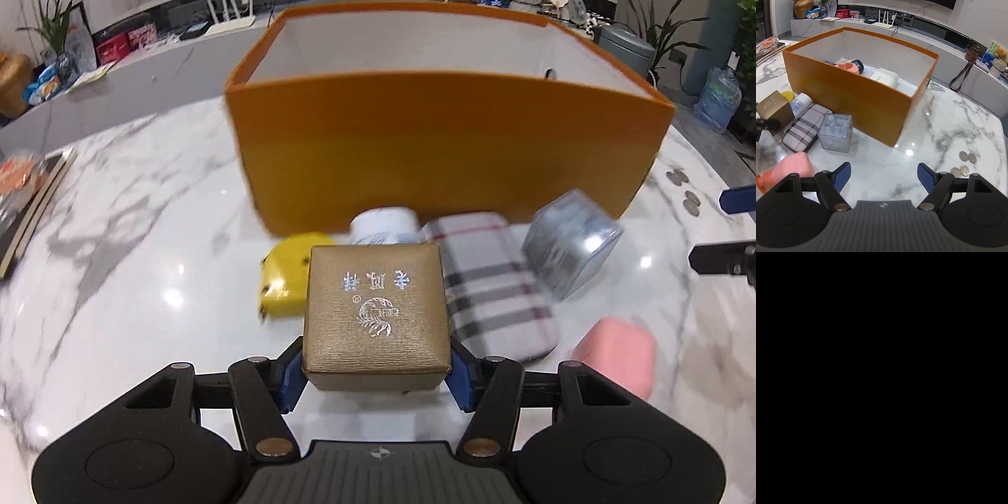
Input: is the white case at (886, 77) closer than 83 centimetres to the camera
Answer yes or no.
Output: yes
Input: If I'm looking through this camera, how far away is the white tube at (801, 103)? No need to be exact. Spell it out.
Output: twenty-six centimetres
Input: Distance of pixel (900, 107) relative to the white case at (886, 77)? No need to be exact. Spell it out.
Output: eighteen centimetres
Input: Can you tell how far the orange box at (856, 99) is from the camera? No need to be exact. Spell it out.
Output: twenty-one centimetres
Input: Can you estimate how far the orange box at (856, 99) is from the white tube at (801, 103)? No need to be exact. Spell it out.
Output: thirteen centimetres
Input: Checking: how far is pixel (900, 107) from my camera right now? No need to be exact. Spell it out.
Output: eighteen centimetres
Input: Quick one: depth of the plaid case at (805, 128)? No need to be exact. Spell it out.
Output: twenty-three centimetres
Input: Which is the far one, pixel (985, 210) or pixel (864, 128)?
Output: pixel (864, 128)
